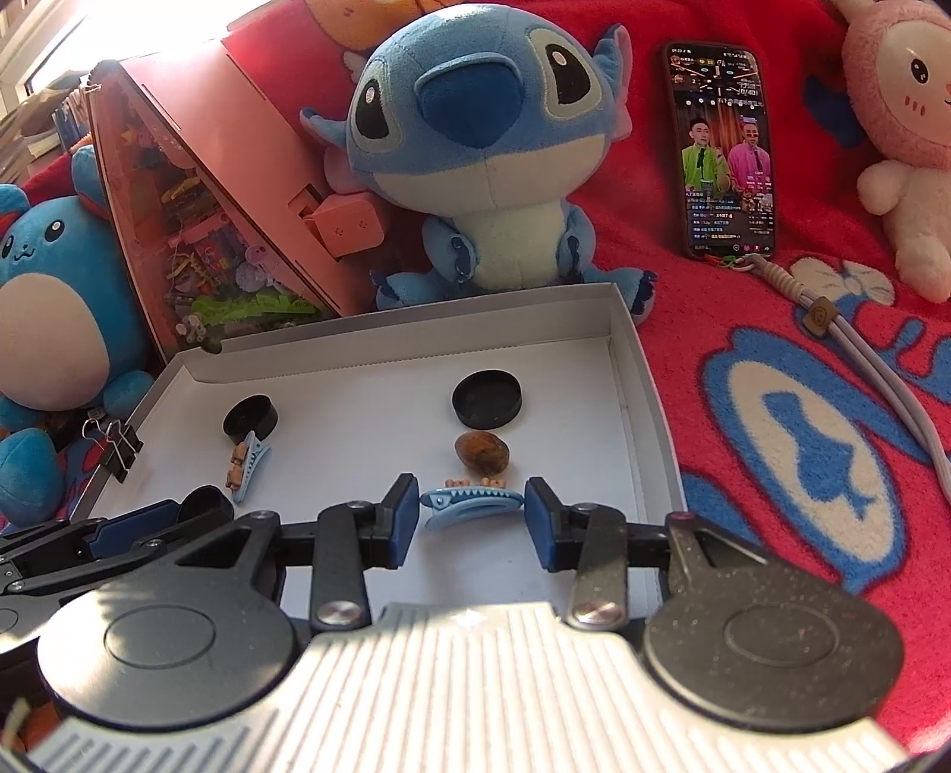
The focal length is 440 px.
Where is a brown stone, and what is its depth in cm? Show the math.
Position in the image: (483, 452)
Opposite edges: (464, 433), (502, 472)
Apparent size = √((502 - 464)² + (472 - 433)²) = 54 px
Real size ≈ 2.3 cm
Distance from the camera = focal length · real size / apparent size = 440 · 2.3 / 54 = 18.7 cm
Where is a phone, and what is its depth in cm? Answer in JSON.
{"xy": [721, 124], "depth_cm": 23.8}
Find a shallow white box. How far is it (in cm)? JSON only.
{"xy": [361, 390], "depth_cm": 24.3}
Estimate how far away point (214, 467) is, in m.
0.222
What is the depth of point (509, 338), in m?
0.238
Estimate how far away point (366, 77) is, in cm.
18.7
